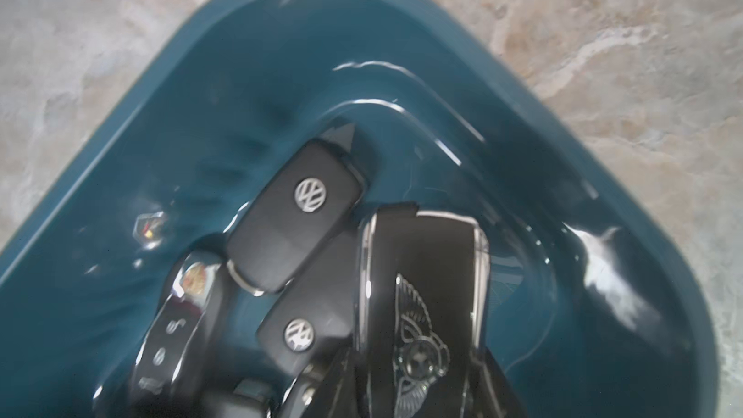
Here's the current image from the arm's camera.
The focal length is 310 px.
<question>If this photo were mirrored by mistake, on which side of the black car key at [423, 250] would the black flip key at [310, 196] appear, right or left?</question>
<answer>right</answer>
<question>Using a depth slice that isolates whichever of the black car key at [423, 250] and the black flip key at [310, 196] is nearer, would the slice exclude the black flip key at [310, 196]?</question>
<answer>yes</answer>
<question>If the black flip key at [310, 196] slid into the black car key at [423, 250], which way would the black car key at [423, 250] get knocked from the camera's view, left or right?</question>
<answer>right</answer>
